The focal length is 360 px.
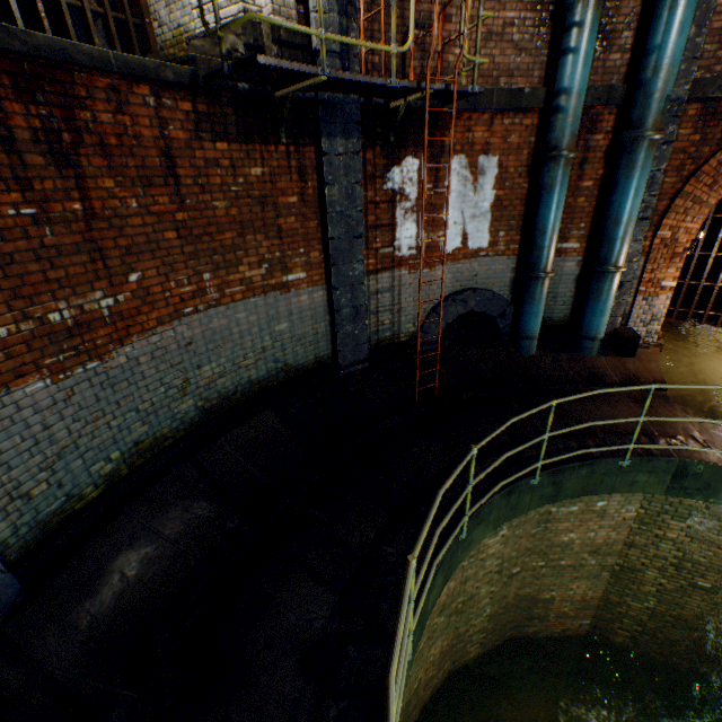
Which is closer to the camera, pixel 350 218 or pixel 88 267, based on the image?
pixel 88 267

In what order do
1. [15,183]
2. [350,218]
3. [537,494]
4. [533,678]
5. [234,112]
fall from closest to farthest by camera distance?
[15,183] → [234,112] → [537,494] → [350,218] → [533,678]

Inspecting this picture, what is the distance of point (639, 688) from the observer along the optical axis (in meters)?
7.73

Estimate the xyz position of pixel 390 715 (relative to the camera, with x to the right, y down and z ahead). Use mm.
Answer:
(153, 1820, 1852)

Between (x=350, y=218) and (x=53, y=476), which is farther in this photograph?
(x=350, y=218)

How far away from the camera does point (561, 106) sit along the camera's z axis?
5734 millimetres

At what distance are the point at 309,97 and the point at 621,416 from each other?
6.81 metres

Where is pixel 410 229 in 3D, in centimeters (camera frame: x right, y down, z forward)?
(89, -237, 652)

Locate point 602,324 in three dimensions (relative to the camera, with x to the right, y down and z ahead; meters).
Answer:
(4.84, -0.73, 7.21)

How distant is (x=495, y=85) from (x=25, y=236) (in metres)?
6.78

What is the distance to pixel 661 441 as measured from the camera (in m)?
5.43

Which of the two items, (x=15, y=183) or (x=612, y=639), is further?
(x=612, y=639)

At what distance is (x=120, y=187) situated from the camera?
3.64 meters

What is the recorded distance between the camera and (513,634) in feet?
25.0

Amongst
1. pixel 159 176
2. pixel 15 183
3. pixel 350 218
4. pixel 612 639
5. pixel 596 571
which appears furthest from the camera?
pixel 612 639

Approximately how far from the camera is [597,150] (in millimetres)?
6449

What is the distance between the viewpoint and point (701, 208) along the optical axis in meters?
6.50

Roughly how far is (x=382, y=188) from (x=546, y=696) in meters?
12.2

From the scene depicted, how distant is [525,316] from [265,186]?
5.39m

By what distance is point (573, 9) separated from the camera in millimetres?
5266

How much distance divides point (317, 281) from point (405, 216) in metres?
2.00

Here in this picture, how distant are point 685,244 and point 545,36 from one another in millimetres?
4481

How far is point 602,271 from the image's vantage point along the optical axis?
6.76 metres
